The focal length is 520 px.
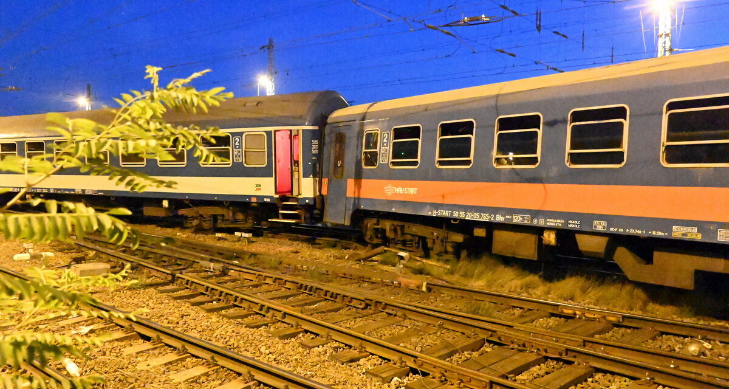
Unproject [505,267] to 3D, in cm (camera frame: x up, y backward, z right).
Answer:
(-135, -956, 261)

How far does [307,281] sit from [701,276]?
5981 mm

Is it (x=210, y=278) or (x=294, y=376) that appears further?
(x=210, y=278)

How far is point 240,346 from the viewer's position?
19.8 feet

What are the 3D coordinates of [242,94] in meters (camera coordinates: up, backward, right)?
(8.97, -46.28, -10.93)

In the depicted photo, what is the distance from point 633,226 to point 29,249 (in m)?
12.1

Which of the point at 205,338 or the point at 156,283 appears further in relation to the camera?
the point at 156,283

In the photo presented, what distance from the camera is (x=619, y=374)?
520 cm

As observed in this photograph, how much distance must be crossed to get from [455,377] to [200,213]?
11.0 meters

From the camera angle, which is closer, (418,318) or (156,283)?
(418,318)

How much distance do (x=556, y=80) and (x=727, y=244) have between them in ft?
10.7

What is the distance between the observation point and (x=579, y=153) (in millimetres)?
7480

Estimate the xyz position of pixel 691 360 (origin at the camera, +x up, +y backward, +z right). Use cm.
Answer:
(-166, -514, 325)

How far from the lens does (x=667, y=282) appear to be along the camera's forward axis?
22.5ft

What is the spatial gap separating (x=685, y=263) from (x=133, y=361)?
6.76 meters

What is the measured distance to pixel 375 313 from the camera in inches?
285

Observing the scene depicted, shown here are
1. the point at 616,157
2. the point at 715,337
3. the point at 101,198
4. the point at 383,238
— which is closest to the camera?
the point at 715,337

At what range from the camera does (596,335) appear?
630cm

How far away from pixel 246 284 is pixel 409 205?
3.34m

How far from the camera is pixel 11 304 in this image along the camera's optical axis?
6.57ft

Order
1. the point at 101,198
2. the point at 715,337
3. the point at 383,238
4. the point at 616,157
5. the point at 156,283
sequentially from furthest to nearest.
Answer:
the point at 101,198, the point at 383,238, the point at 156,283, the point at 616,157, the point at 715,337

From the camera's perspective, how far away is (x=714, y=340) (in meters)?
5.97

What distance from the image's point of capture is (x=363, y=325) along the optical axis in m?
6.60
